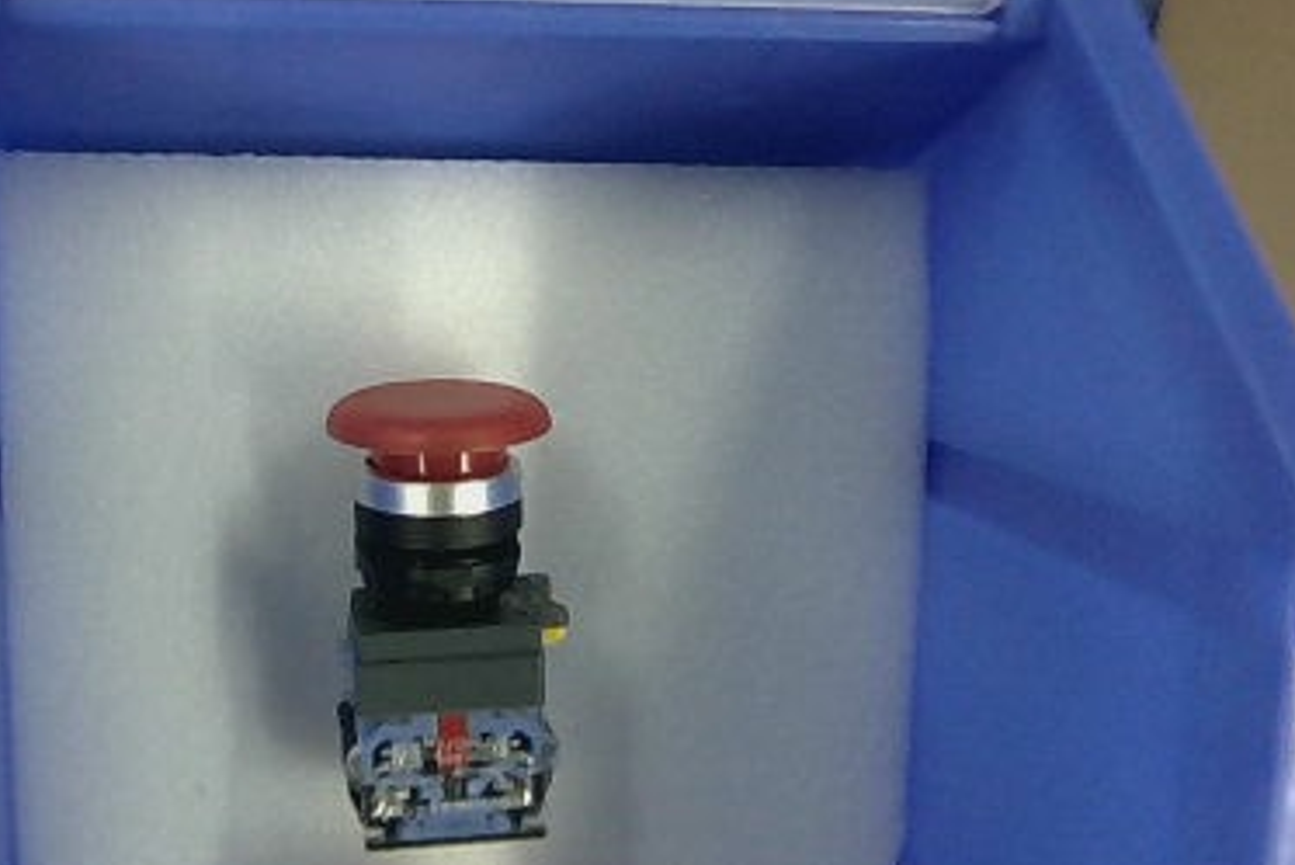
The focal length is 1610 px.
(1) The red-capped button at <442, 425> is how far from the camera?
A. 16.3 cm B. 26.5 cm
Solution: B.
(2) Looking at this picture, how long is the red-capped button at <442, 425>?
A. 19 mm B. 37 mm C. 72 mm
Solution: B.
